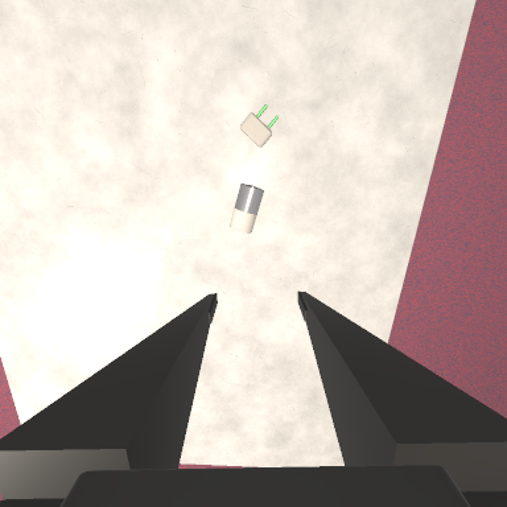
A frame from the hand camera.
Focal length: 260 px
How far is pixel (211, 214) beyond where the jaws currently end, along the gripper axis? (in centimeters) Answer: That'd be 25.2 centimeters.
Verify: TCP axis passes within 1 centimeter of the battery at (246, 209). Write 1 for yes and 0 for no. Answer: 0
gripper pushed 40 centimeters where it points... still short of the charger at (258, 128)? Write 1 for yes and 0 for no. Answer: 0
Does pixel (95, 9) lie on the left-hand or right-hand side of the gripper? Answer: It's left for pixel (95, 9).
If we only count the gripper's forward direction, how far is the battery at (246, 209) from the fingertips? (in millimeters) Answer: Roughly 219 millimeters.
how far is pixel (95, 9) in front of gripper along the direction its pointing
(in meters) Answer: Around 0.245 meters to go.
